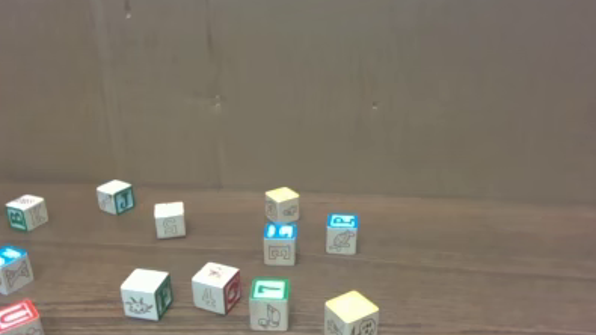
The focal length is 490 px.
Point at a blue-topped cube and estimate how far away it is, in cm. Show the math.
Pixel: (341, 222)
Endpoints: (341, 254), (343, 215)
Size in pixels = √((343 − 341)² + (254 − 215)²) = 39 px
True size ≈ 4.0 cm
Depth = focal length × true size ÷ size in pixels = 490 × 4.0 ÷ 39 = 50.3 cm
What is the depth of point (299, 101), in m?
0.589
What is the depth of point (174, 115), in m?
0.625
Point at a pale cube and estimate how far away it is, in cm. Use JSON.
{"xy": [15, 320], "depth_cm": 36.3}
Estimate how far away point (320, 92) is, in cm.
58.0
